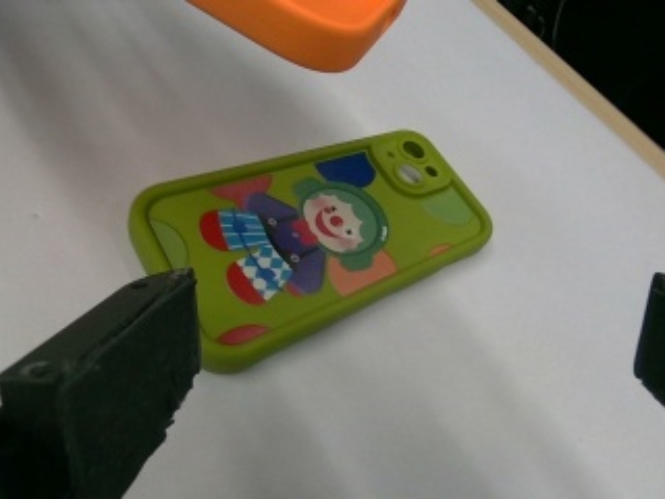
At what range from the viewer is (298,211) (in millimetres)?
186

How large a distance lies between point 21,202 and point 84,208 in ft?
0.062

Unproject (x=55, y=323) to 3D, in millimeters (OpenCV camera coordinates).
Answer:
(-86, 23, 148)

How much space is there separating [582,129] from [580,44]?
1.308 m

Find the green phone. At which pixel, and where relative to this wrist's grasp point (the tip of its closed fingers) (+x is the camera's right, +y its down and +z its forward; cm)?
[310, 244], offset (-2.7, -1.1, 6.7)

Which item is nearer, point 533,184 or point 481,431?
point 481,431

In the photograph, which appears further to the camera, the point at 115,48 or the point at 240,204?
the point at 115,48

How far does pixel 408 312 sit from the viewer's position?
0.186m

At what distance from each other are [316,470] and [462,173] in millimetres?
171

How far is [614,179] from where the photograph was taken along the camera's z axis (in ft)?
0.959

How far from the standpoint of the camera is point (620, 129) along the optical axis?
0.389 meters

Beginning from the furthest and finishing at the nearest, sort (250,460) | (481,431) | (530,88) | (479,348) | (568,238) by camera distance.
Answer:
(530,88)
(568,238)
(479,348)
(481,431)
(250,460)

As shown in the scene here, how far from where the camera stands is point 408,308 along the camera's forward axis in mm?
187

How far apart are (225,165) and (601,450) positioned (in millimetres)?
199

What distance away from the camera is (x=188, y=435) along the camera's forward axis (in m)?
0.140

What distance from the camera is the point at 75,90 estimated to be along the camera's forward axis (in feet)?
0.660

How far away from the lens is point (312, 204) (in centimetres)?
19.0

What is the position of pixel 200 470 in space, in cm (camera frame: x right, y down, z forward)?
(-3.9, 6.5, 13.6)
